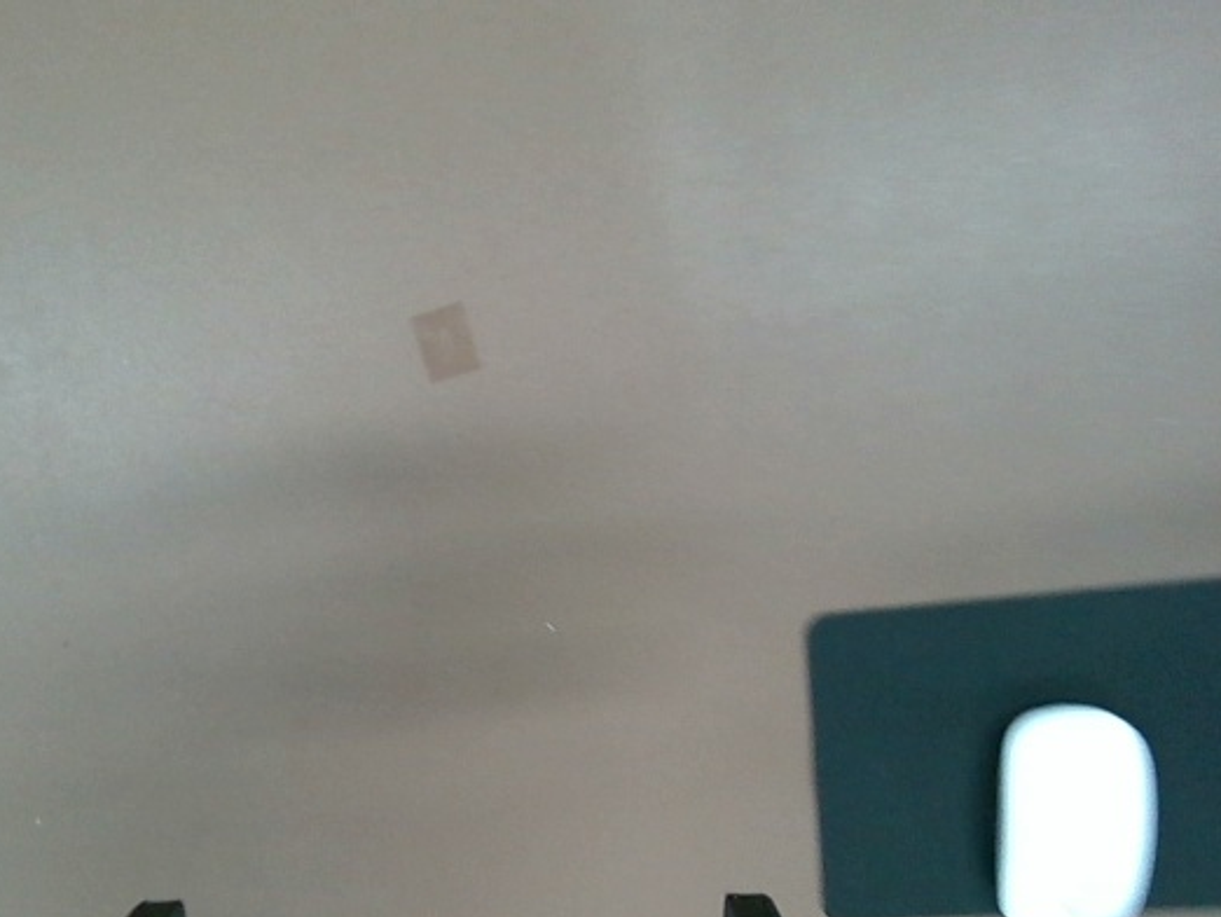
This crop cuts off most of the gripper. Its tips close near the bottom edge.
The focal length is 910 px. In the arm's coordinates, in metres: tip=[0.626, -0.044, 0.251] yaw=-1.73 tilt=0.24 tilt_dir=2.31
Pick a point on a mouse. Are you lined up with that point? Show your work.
Mouse: at (1079, 796)
Where the gripper would land: (581, 552)
Offset right in the image ≈ 0.221 m
Offset up in the image ≈ -0.104 m
Image right, in the arm's axes = (cos(yaw), sin(yaw)) = (cos(-1.73), sin(-1.73)) = (-0.159, -0.987)
Image up, in the arm's axes = (-sin(yaw), cos(yaw)) = (0.987, -0.159)
Move = offset right × image right + offset up × image up = 0.221 × (-0.159, -0.987) + (-0.104) × (0.987, -0.159) = (-0.138, -0.202) m
New position = tip + move = (0.626, -0.044) + (-0.138, -0.202) = (0.488, -0.246) m
Distance to move = √((-0.138)² + (-0.202)²) = 0.245 m
Lined up (within 0.02 m)? 0.245 ≥ 0.02, so no
